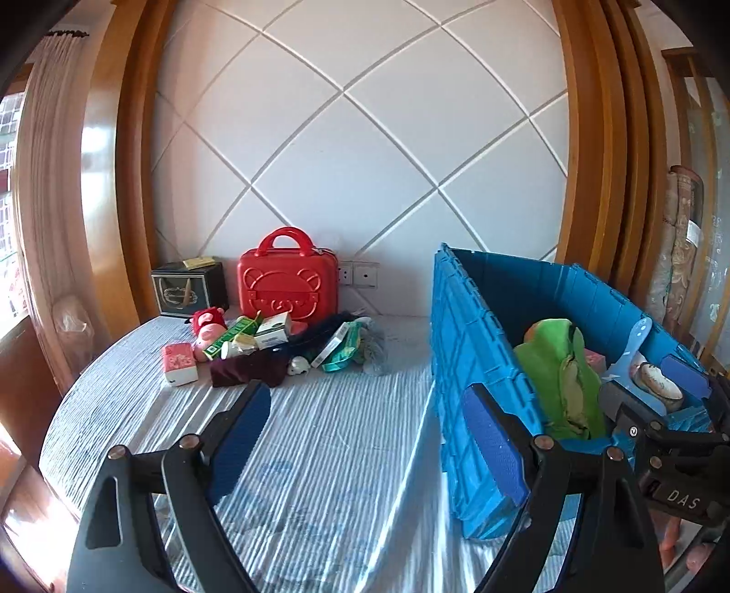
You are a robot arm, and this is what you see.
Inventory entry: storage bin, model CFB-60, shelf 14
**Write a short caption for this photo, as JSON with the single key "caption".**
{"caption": "A robot gripper's view of a bed with assorted items and an open storage bin"}

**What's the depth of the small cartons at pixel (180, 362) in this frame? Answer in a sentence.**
From the viewpoint of this photo, the small cartons at pixel (180, 362) is 57 centimetres away.

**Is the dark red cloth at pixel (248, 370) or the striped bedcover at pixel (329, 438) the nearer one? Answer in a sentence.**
Of the dark red cloth at pixel (248, 370) and the striped bedcover at pixel (329, 438), the lower depth value goes to the striped bedcover.

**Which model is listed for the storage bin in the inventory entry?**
The storage bin is listed as model CFB-60.

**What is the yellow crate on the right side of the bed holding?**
The crate is blue; it holds a green cloth-like item and other things.

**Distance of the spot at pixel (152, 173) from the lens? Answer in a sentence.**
The depth of the spot at pixel (152, 173) is 78 centimetres.

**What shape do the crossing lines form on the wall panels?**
Diamonds

